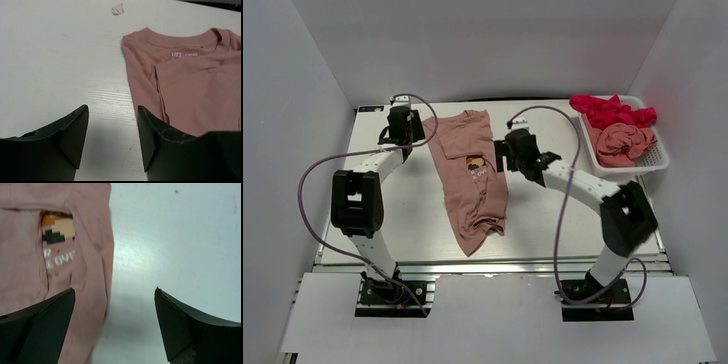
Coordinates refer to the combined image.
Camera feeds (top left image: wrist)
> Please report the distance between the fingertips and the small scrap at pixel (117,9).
about 0.251 metres
